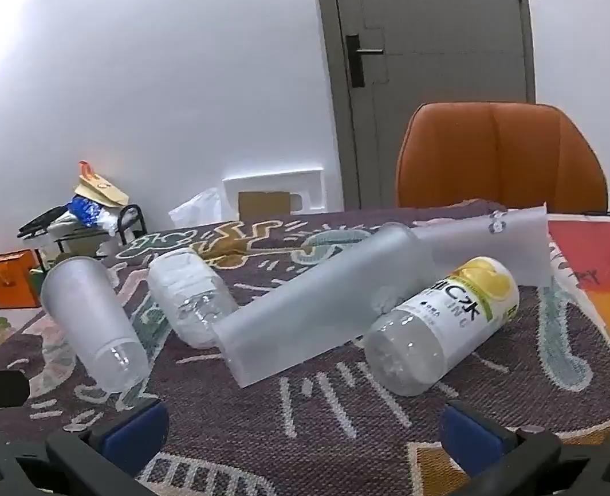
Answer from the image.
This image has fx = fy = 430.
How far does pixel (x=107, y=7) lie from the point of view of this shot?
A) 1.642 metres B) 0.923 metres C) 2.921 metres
A) 1.642 metres

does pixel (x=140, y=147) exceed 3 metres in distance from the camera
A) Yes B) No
B) No

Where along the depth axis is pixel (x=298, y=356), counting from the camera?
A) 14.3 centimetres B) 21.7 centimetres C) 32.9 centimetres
C) 32.9 centimetres

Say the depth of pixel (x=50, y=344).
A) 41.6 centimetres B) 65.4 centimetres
A) 41.6 centimetres

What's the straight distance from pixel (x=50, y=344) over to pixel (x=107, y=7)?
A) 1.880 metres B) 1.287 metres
A) 1.880 metres

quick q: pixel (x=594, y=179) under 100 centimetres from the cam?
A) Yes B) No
A) Yes

